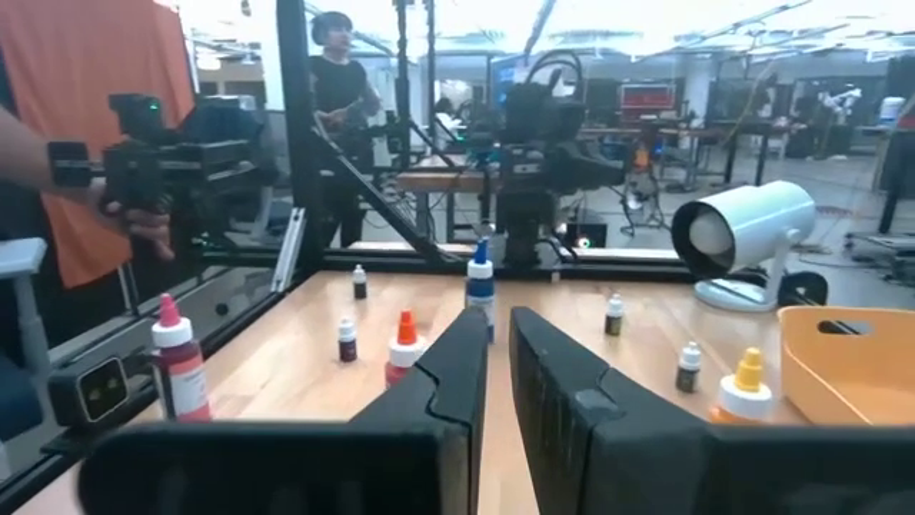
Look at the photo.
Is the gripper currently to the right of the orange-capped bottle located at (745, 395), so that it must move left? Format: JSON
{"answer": false}
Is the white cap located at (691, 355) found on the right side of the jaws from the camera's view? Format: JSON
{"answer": true}
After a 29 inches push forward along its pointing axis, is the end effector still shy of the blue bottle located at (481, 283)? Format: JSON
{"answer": false}
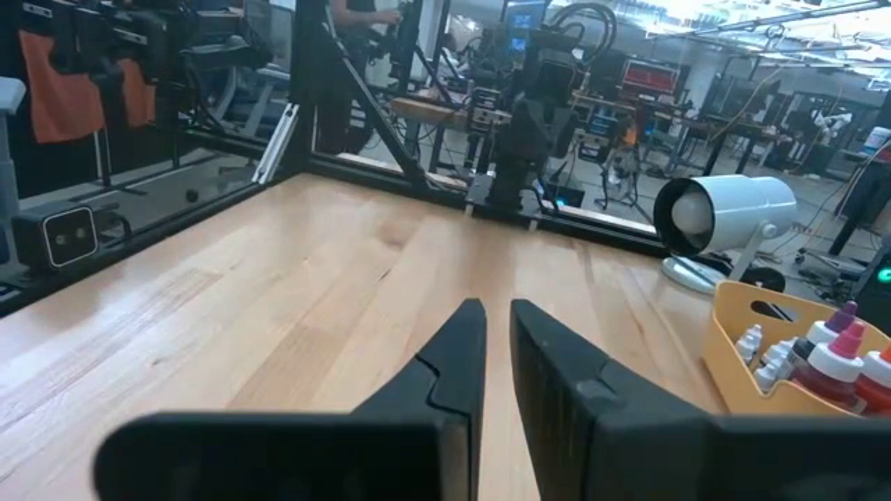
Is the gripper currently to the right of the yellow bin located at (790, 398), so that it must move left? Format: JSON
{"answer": false}
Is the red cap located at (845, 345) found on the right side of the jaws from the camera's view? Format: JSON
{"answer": true}
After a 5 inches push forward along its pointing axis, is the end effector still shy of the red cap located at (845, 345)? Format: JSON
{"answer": true}
